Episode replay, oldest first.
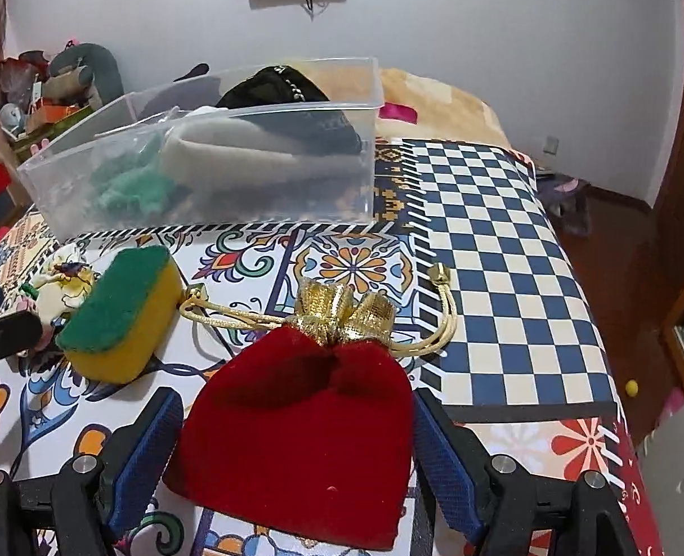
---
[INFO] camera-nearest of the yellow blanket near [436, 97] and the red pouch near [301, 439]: the red pouch
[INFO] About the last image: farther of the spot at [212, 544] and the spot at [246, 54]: the spot at [246, 54]
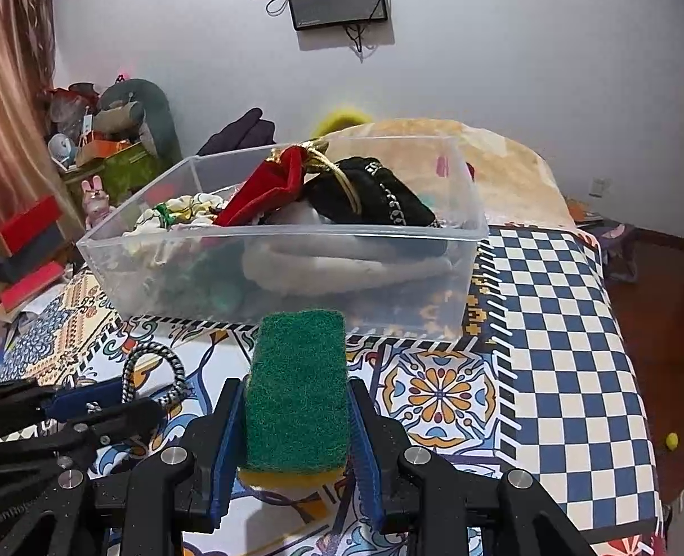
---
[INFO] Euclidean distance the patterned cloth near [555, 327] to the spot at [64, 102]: 227.4 centimeters
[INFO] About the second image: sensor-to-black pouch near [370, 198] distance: 18.4 centimeters
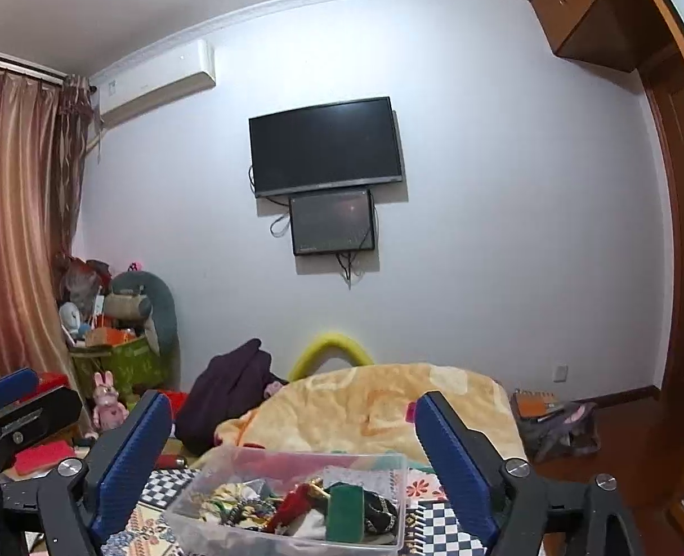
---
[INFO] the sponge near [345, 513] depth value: 27.9 centimeters
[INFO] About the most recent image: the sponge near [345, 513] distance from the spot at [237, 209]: 169.2 centimeters
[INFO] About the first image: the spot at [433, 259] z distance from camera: 17.8 centimeters
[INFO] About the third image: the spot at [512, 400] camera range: 156.4 centimeters
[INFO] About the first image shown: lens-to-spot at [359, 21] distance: 120.5 centimeters
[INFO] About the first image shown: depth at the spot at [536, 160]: 141.4 centimeters
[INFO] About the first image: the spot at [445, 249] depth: 18.4 centimeters
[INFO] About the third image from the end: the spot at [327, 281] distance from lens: 16.9 centimeters
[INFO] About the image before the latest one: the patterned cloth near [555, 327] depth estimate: 18.8 centimeters
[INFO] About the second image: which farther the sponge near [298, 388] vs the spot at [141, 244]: the spot at [141, 244]
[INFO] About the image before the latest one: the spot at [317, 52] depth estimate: 131.3 centimeters
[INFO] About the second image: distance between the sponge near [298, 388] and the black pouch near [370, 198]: 11.3 centimeters
